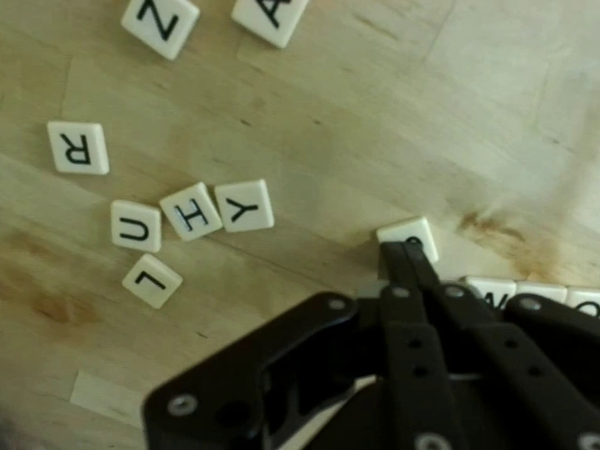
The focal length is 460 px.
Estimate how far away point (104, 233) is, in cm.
18.4
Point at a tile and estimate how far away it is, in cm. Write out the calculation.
Pixel: (74, 136)
Edge pixels: (51, 148), (105, 148)
Size in pixels = 105 - 51 = 54 px
Real size ≈ 2.0 cm
Depth = focal length × real size / size in pixels = 460 × 2.0 / 54 = 17.0 cm
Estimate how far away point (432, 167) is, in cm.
16.0
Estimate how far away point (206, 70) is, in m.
0.153
